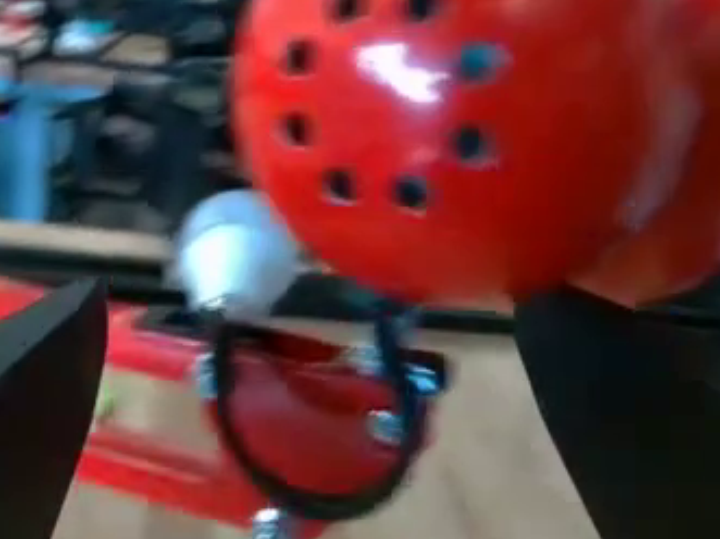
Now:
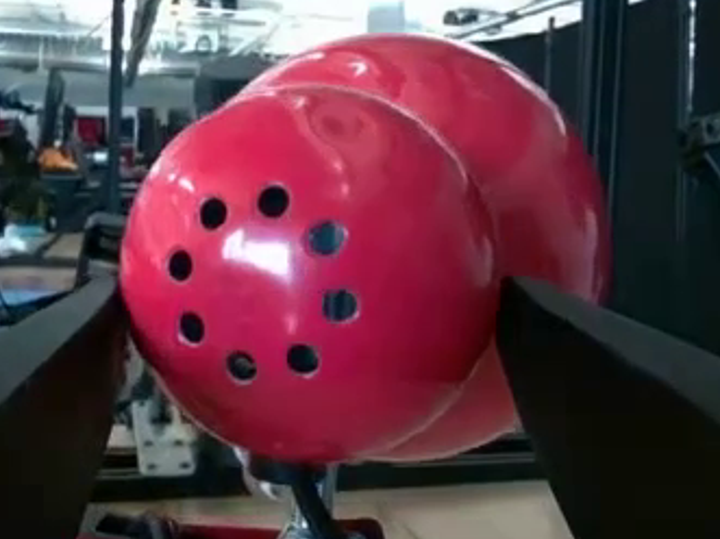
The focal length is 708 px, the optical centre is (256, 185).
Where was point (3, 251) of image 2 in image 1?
[68, 47]
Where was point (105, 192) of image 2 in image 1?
out of view
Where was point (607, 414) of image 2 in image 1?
on the gripper
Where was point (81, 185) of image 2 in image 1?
out of view
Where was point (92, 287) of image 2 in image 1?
on the gripper
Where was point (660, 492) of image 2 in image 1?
on the gripper
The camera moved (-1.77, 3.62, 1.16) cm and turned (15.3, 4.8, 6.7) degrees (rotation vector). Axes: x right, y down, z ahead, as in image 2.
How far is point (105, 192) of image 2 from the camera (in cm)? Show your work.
In image 1: out of view, so can't triangulate
Depth ~ 212.0 cm
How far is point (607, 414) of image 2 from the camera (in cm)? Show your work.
In image 1: it moves with the camera, so can't triangulate
Depth ~ 7.9 cm
